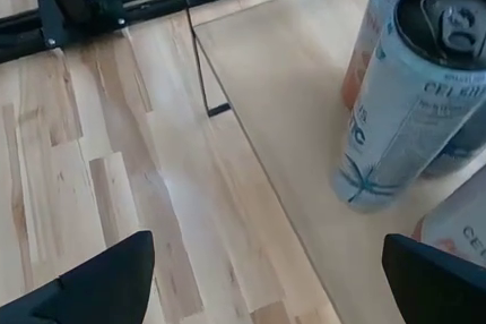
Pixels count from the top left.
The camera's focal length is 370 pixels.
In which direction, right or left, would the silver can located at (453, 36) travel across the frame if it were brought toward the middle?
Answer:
Left.
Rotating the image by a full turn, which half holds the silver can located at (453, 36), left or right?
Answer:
Right.
